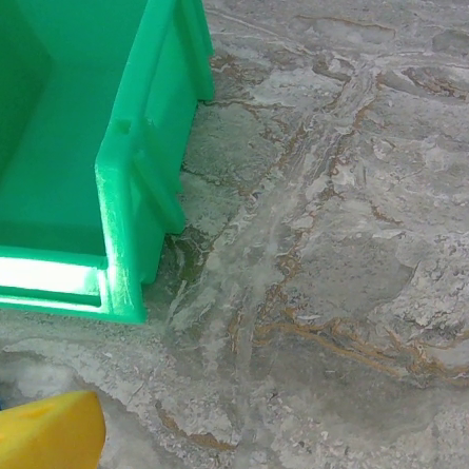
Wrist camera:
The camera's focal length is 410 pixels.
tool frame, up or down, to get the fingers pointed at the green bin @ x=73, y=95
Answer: Up.
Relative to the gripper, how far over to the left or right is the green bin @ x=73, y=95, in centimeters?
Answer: Left: 13.1 centimeters.
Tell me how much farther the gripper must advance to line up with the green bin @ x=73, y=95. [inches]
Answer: 7.9 inches.
